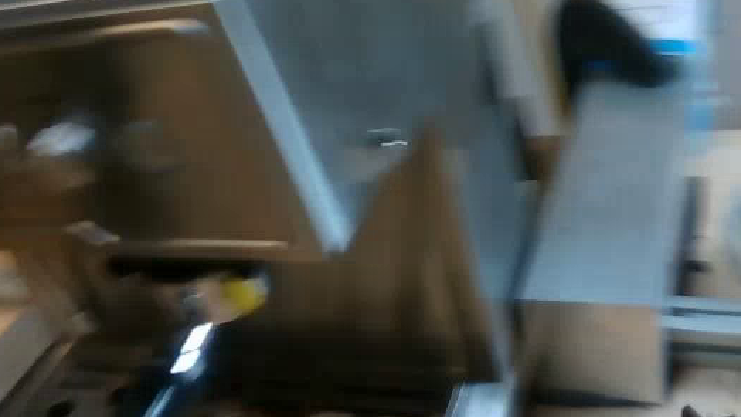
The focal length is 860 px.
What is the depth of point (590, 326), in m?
0.48
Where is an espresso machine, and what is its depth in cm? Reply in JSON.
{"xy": [182, 124], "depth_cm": 29.8}
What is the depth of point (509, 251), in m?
0.51
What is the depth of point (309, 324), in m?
0.51
